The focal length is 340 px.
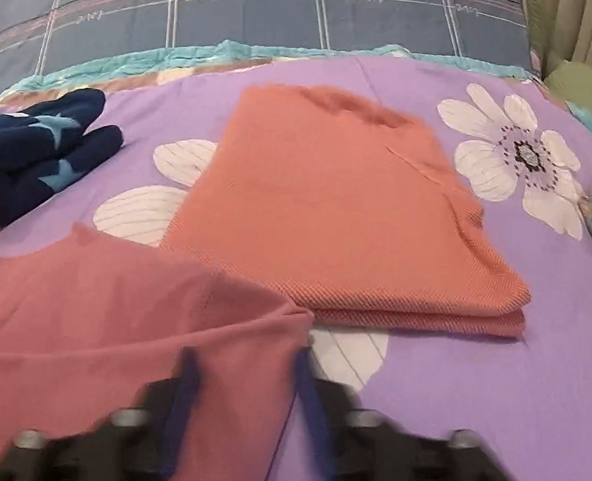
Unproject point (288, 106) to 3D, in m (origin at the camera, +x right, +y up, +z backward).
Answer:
(-0.004, 0.124, -0.293)

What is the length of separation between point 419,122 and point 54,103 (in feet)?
1.227

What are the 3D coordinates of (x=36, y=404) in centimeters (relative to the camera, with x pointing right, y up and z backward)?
(-11.1, -7.0, -10.0)

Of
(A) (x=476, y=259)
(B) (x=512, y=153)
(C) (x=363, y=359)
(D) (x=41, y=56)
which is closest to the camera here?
(C) (x=363, y=359)

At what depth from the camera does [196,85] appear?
44.5cm

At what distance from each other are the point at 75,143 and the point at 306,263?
26.7 cm

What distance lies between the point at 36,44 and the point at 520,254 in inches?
36.29

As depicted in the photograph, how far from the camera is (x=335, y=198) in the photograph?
193mm

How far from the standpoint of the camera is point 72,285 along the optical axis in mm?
139

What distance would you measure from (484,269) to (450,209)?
52 mm

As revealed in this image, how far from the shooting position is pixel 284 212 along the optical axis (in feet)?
0.584

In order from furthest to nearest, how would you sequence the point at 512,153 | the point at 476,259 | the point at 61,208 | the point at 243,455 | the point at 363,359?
the point at 512,153, the point at 61,208, the point at 476,259, the point at 363,359, the point at 243,455

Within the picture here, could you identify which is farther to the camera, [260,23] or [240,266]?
[260,23]

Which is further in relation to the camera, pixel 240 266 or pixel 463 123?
pixel 463 123

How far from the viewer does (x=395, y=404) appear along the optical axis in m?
0.119

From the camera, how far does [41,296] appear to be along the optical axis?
0.136m

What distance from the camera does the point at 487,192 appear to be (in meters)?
0.283

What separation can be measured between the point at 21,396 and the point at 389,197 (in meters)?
0.227

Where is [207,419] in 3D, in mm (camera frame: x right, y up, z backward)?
(-29, -61, -100)

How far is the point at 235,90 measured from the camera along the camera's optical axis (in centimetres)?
35.4

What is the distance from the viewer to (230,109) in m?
0.319

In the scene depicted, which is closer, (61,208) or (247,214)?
(247,214)

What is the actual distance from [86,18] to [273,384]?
31.80 inches
